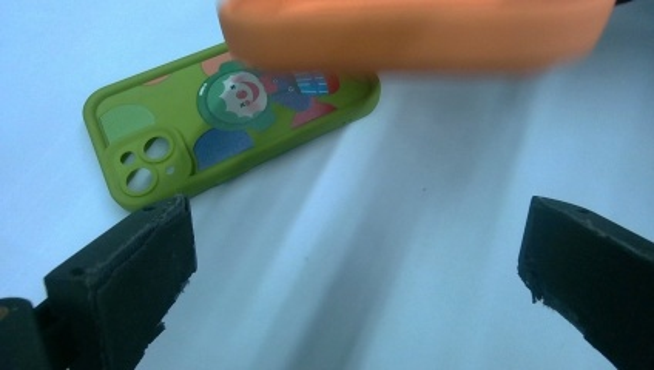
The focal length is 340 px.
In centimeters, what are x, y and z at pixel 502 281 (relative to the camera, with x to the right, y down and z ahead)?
(8.7, 4.8, 16.4)

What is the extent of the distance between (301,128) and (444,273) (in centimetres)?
10.3

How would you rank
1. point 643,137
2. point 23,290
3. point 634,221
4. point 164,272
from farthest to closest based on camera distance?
point 643,137 > point 634,221 > point 23,290 > point 164,272

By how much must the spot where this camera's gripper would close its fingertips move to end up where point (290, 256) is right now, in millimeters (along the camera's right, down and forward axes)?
(-27, 28, 49)

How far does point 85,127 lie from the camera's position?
0.180 meters

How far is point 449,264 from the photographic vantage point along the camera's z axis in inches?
6.50

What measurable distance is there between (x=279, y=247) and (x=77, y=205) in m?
0.102

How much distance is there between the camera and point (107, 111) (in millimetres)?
172

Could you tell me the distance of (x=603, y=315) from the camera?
0.217 ft

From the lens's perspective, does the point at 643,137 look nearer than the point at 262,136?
No

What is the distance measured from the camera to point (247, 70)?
18.7 cm

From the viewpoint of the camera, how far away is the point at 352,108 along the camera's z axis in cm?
18.2

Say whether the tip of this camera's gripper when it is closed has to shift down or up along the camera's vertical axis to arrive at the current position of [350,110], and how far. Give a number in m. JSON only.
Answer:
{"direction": "up", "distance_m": 0.047}

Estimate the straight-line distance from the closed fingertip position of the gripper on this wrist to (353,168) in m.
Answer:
0.070

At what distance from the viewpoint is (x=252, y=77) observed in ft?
0.608

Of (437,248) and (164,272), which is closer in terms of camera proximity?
(164,272)

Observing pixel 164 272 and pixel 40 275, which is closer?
pixel 164 272

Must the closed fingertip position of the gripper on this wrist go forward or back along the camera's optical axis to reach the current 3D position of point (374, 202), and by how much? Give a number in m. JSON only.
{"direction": "forward", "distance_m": 0.062}

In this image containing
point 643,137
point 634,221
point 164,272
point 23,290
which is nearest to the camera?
point 164,272

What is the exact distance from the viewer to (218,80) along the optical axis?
0.183 meters

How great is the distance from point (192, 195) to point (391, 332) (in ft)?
0.379

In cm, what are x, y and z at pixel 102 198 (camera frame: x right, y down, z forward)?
(-11.2, 0.7, 16.6)

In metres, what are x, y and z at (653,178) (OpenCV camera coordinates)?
(0.190, -0.003, 0.192)

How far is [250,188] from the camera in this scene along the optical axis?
173 mm

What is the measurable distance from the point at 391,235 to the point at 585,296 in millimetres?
101

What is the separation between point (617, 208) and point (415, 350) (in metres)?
0.140

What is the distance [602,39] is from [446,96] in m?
0.131
